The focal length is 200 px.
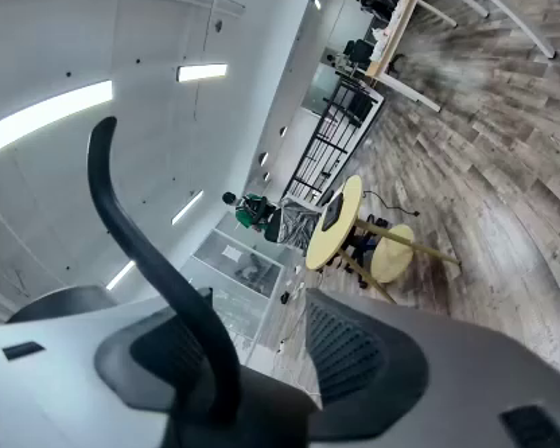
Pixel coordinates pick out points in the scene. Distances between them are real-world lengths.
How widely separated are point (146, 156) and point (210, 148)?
222.8 cm

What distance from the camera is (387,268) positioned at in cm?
125.6

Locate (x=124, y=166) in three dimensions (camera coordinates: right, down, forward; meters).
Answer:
(-2.919, -1.021, 3.055)

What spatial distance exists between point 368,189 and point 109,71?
13.093 ft

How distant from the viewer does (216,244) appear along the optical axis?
5842 mm

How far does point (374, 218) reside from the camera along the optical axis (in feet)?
7.467

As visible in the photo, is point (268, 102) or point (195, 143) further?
point (195, 143)

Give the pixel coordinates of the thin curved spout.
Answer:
[144,242]

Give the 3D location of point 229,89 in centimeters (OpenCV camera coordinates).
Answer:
(-116.7, -323.9, 413.0)

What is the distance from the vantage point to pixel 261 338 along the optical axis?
457.6 cm

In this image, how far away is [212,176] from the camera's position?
6.155m

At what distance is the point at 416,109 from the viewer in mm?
2149

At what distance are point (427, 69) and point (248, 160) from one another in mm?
4570

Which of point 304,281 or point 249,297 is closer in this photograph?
point 304,281

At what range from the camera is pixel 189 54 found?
269.8 cm

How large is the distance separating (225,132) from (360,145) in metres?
3.440

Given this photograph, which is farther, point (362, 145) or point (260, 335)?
point (260, 335)

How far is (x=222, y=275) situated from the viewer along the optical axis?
5.376 metres
